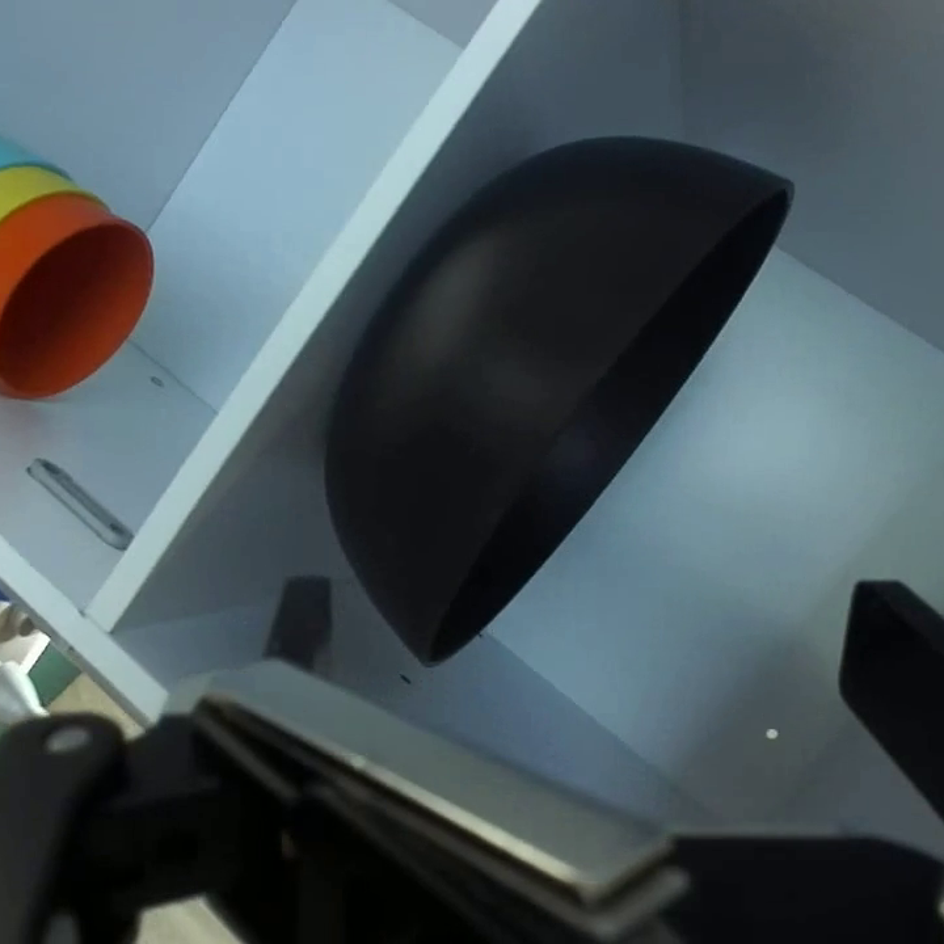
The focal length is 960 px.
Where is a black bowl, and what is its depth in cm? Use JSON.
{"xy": [568, 293], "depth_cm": 21.7}
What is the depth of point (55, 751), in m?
0.10
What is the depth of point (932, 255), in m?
0.36
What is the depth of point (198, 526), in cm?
25.2
